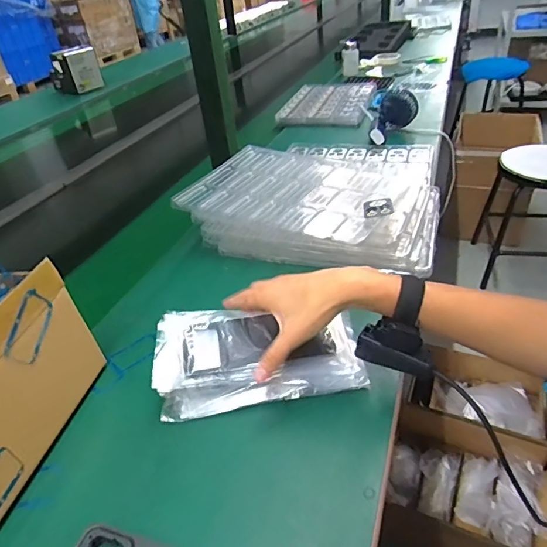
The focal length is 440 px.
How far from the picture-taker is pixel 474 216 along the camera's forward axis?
6.160 ft

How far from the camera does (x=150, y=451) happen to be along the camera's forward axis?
422 mm

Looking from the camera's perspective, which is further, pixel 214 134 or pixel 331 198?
pixel 214 134

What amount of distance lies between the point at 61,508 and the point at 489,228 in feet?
6.181

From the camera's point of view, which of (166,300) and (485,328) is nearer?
(485,328)

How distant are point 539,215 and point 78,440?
6.282ft

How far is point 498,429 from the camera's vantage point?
3.183 ft

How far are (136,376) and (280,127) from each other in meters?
0.874

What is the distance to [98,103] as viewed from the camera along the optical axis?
175.4 centimetres

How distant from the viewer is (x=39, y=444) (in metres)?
0.418

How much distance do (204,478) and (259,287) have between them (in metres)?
0.190

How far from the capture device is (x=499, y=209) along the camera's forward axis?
1.836 meters

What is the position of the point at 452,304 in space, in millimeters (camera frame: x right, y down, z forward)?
(160, 27, 397)

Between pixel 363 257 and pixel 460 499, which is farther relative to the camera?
pixel 460 499

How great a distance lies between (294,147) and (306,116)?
0.553 ft

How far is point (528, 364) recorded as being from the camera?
387 mm

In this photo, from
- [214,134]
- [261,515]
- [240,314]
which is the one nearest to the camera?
[261,515]

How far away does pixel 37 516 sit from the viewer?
381 mm

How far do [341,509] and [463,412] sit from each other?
849mm

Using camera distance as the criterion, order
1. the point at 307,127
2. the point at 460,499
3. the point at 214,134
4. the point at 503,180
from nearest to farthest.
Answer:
1. the point at 214,134
2. the point at 460,499
3. the point at 307,127
4. the point at 503,180

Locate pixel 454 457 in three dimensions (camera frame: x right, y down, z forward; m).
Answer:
(0.415, 0.421, 1.019)

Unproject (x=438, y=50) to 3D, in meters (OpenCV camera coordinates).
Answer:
(0.687, -0.928, 1.853)

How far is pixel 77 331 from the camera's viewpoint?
0.470m
